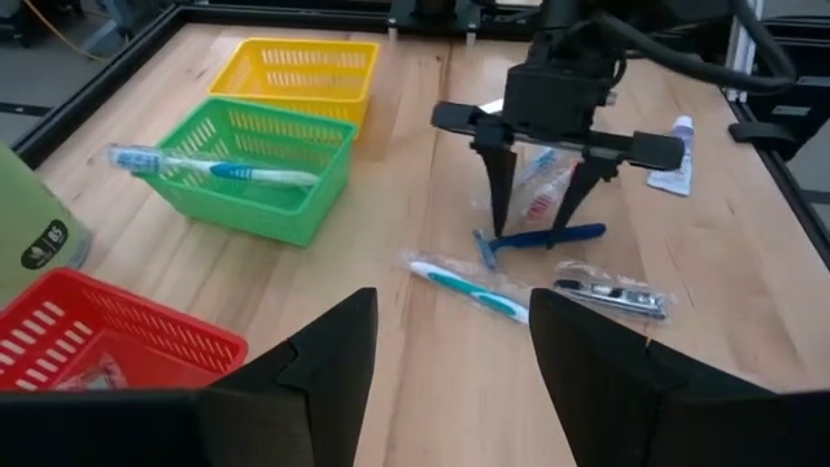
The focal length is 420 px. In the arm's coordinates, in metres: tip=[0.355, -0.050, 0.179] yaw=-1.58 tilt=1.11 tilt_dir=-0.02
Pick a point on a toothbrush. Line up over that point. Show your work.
Toothbrush: at (213, 169)
Going straight down, the gripper lands: below the picture
Offset right in the picture ≈ -0.177 m
Offset up in the picture ≈ 0.216 m
Picture right, in the arm's axes = (cos(yaw), sin(yaw)) = (cos(-1.58), sin(-1.58)) = (-0.009, -1.000)
Picture up, in the arm's axes = (-sin(yaw), cos(yaw)) = (1.000, -0.009)
Move = offset right * picture right + offset up * picture up = -0.177 * (-0.009, -1.000) + 0.216 * (1.000, -0.009) = (0.218, 0.175) m
Target = tip + move = (0.355, -0.050) + (0.218, 0.175) = (0.573, 0.125) m
Distance to move = sqrt(0.218^2 + 0.175^2) = 0.280 m
Lined up before the move (within 0.02 m)? 0.280 >= 0.02, so no
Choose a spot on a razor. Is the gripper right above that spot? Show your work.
Razor: at (542, 239)
Going straight down, the gripper lands: below the picture
Offset right in the picture ≈ 0.096 m
Offset up in the picture ≈ 0.179 m
Picture right, in the arm's axes = (cos(yaw), sin(yaw)) = (cos(-1.58), sin(-1.58)) = (-0.009, -1.000)
Picture up, in the arm's axes = (-sin(yaw), cos(yaw)) = (1.000, -0.009)
Move = offset right * picture right + offset up * picture up = 0.096 * (-0.009, -1.000) + 0.179 * (1.000, -0.009) = (0.178, -0.098) m
Target = tip + move = (0.355, -0.050) + (0.178, -0.098) = (0.533, -0.148) m
Distance to move = sqrt(0.178^2 + (-0.098)^2) = 0.203 m
Lined up (within 0.02 m)? 0.203 >= 0.02, so no
